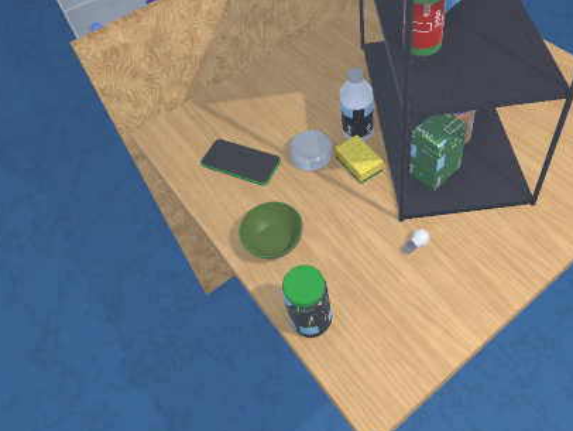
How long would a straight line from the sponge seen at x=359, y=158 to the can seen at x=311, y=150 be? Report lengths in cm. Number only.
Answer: 9.7
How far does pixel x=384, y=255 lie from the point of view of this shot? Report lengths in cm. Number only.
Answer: 99.4
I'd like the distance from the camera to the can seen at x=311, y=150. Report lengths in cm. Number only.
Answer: 110.1
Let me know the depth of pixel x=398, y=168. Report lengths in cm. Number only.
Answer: 107.4
